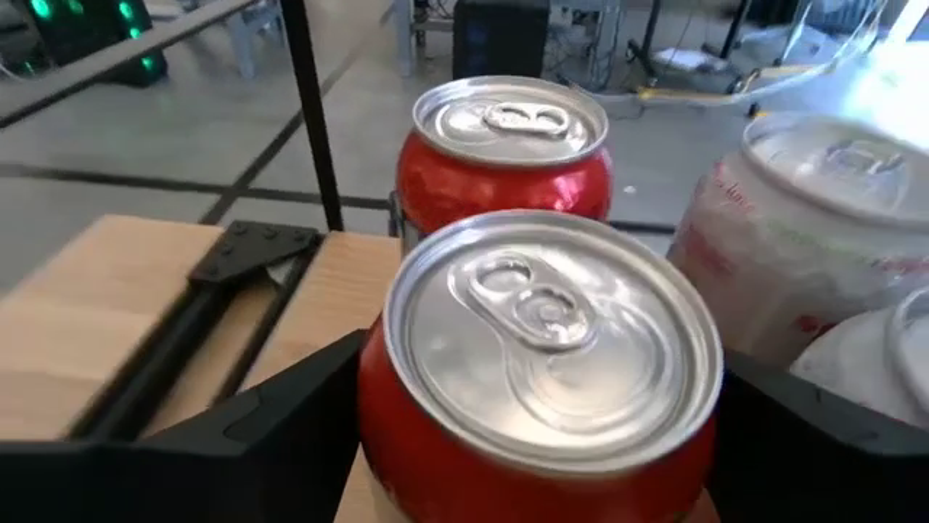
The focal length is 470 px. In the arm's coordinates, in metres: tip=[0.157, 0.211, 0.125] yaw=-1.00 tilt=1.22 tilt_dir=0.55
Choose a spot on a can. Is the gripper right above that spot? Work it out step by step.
Can: at (540, 376)
Spot straight below the gripper: (512, 349)
Offset right in the picture ≈ -0.001 m
Offset up in the picture ≈ -0.028 m
Picture right, in the arm's axes = (cos(yaw), sin(yaw)) = (cos(-1.00), sin(-1.00)) = (0.540, -0.841)
Picture up, in the arm's axes = (-sin(yaw), cos(yaw)) = (0.841, 0.540)
Move = offset right × picture right + offset up × picture up = -0.001 × (0.540, -0.841) + (-0.028) × (0.841, 0.540) = (-0.024, -0.014) m
Target = tip + move = (0.157, 0.211) + (-0.024, -0.014) = (0.133, 0.197) m
Length of the move = √((-0.024)² + (-0.014)²) = 0.028 m
Lined up (within 0.02 m)? 0.028 ≥ 0.02, so no
